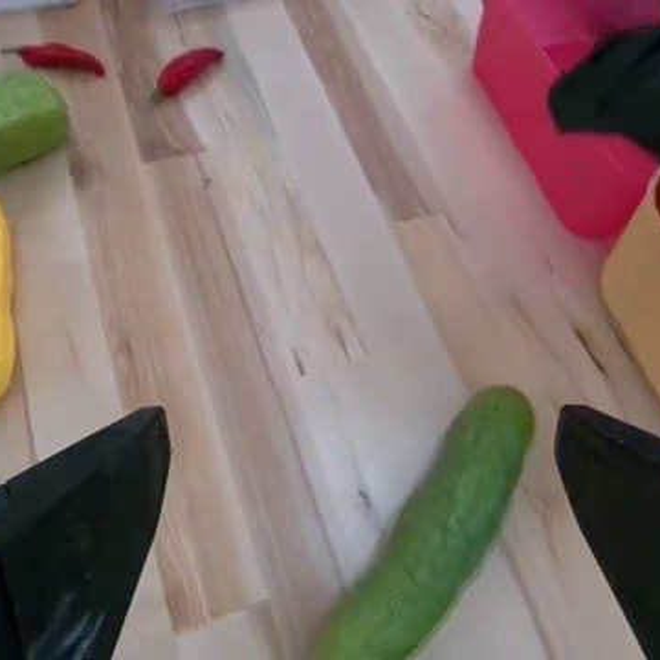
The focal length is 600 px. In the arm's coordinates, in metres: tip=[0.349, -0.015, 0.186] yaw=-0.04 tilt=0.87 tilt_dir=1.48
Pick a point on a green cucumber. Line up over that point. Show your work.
Green cucumber: at (384, 620)
Going straight down, the gripper lands at: (309, 572)
Error right in the image ≈ 0.028 m
Error up in the image ≈ -0.022 m
Image right, in the arm's axes = (cos(yaw), sin(yaw)) = (cos(-0.04), sin(-0.04)) = (0.999, -0.040)
Image up, in the arm's axes = (-sin(yaw), cos(yaw)) = (0.040, 0.999)
Move = error right * image right + error up * image up = 0.028 * (0.999, -0.040) + (-0.022) * (0.040, 0.999) = (0.027, -0.023) m
Target = tip + move = (0.349, -0.015) + (0.027, -0.023) = (0.376, -0.038) m
Length of the move = sqrt(0.027^2 + (-0.023)^2) = 0.035 m
Lined up already (within 0.02 m)? 0.035 >= 0.02, so no
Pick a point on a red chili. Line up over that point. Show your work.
Red chili: at (193, 63)
Going straight down, the gripper lands at: (309, 572)
Error right in the image ≈ -0.082 m
Error up in the image ≈ 0.313 m
Image right, in the arm's axes = (cos(yaw), sin(yaw)) = (cos(-0.04), sin(-0.04)) = (0.999, -0.040)
Image up, in the arm's axes = (-sin(yaw), cos(yaw)) = (0.040, 0.999)
Move = error right * image right + error up * image up = -0.082 * (0.999, -0.040) + 0.313 * (0.040, 0.999) = (-0.069, 0.316) m
Target = tip + move = (0.349, -0.015) + (-0.069, 0.316) = (0.280, 0.301) m
Length of the move = sqrt((-0.069)^2 + 0.316^2) = 0.323 m
Lined up already (within 0.02 m)? 0.323 >= 0.02, so no
